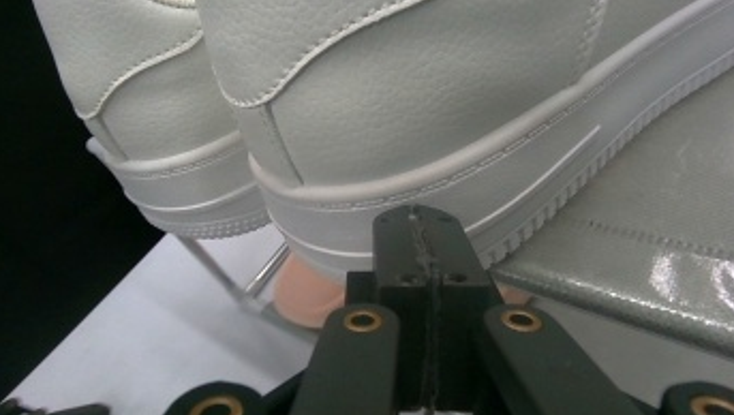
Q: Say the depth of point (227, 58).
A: 0.110m
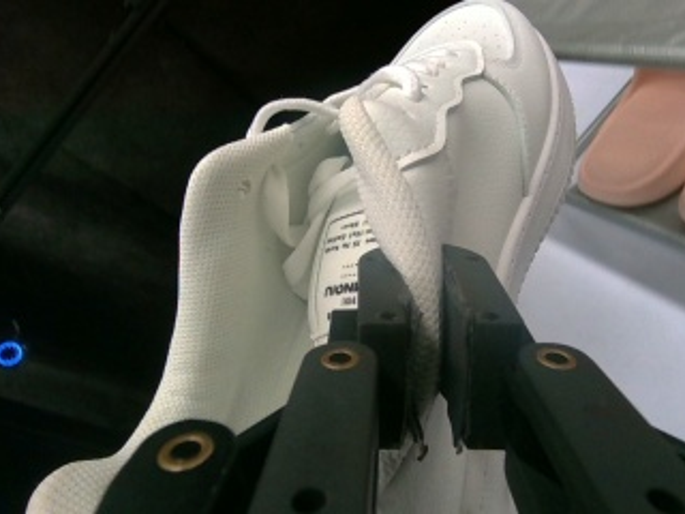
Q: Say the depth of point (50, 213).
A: 1.164m
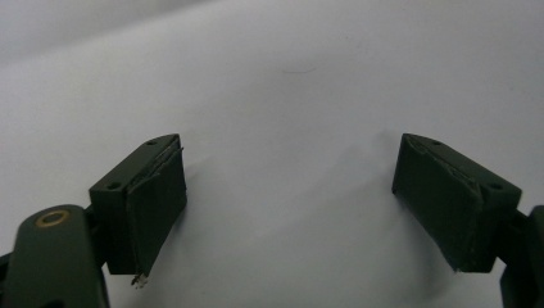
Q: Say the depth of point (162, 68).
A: 0.134m
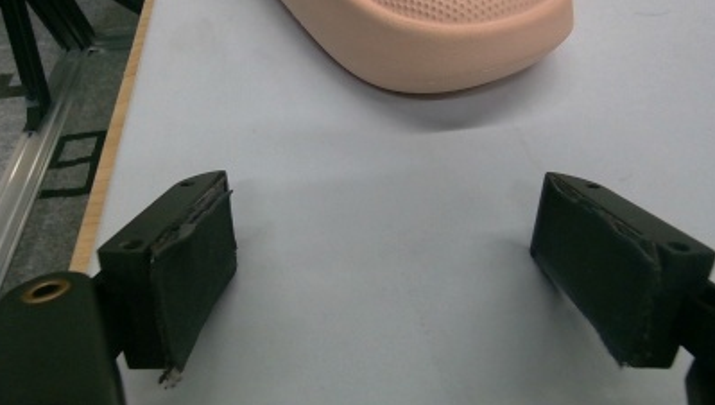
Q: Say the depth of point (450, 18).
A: 0.114m
